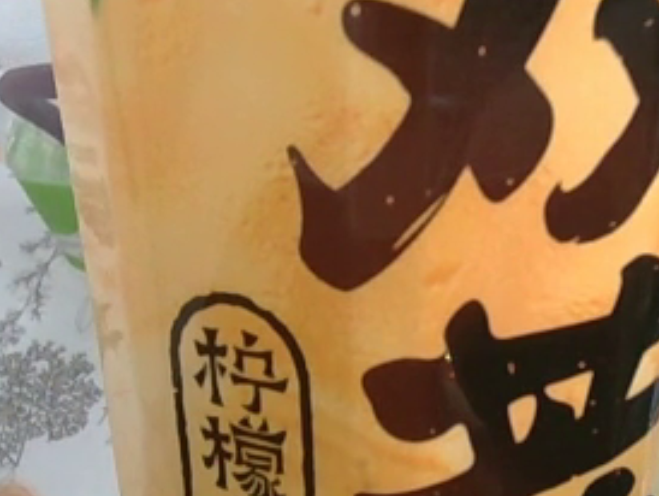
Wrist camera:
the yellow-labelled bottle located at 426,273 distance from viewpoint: 2.4 inches.
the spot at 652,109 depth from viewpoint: 2.4 inches.
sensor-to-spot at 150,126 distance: 2.5 inches.
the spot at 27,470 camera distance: 17.0 inches.
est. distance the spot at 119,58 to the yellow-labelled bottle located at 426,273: 0.9 inches.
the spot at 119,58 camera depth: 2.5 inches.
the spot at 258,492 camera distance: 2.7 inches.
